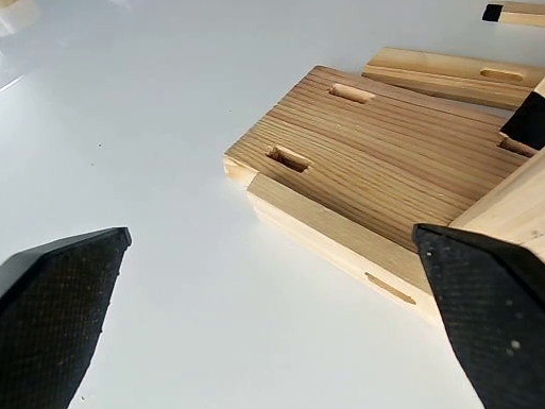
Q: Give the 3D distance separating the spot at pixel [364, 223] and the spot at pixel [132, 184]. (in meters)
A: 0.215 m
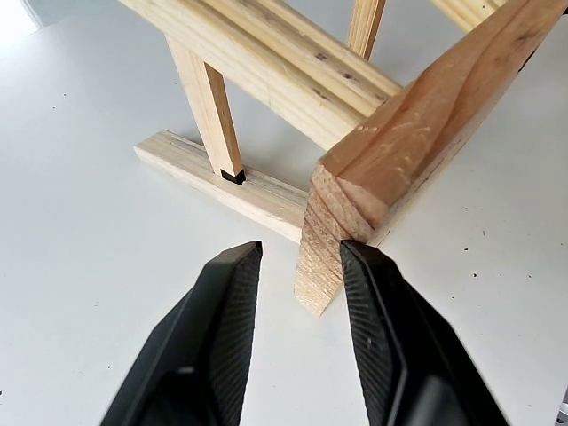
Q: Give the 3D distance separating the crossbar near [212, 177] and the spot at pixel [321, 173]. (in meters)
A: 0.186 m
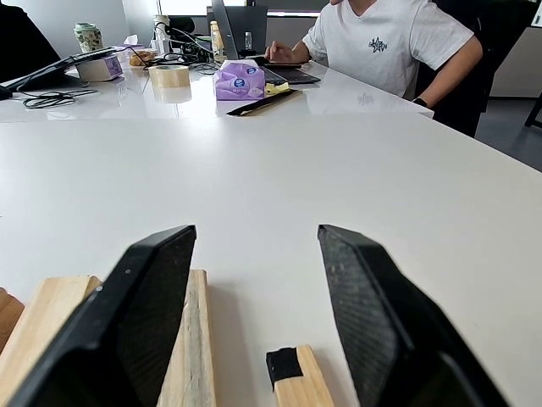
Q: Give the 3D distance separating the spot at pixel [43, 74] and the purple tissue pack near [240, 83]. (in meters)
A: 0.535 m
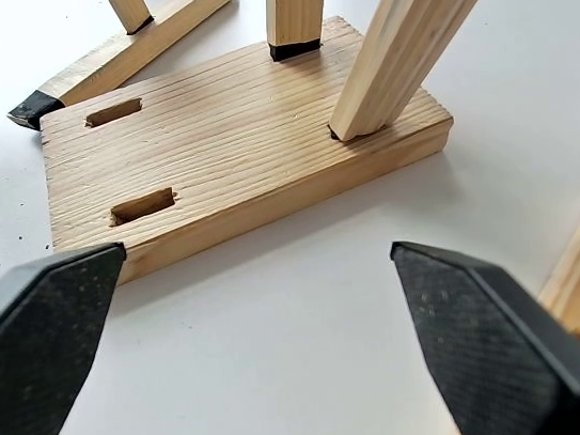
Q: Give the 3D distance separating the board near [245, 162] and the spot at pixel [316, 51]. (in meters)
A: 0.106 m
